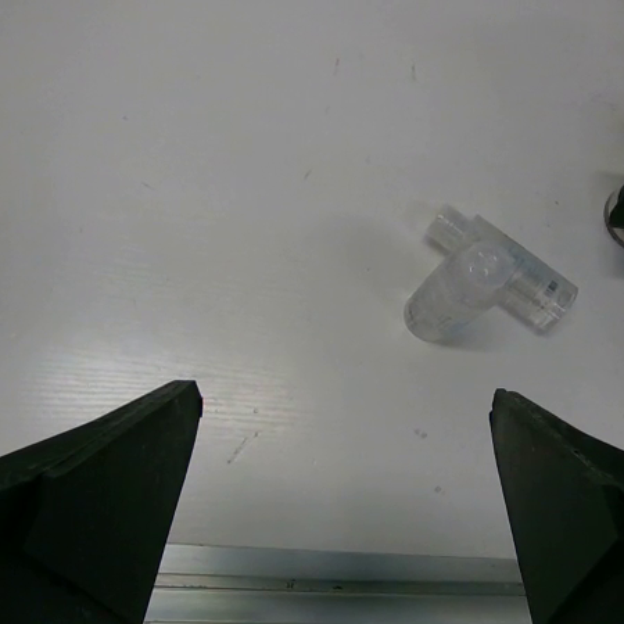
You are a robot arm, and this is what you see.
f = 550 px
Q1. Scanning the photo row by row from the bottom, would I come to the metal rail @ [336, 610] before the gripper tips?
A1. Yes.

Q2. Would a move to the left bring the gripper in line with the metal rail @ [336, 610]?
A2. yes

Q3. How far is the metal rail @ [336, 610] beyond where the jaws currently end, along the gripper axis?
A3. 0.9 cm.

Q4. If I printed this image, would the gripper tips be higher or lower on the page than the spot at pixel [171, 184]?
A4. Lower.

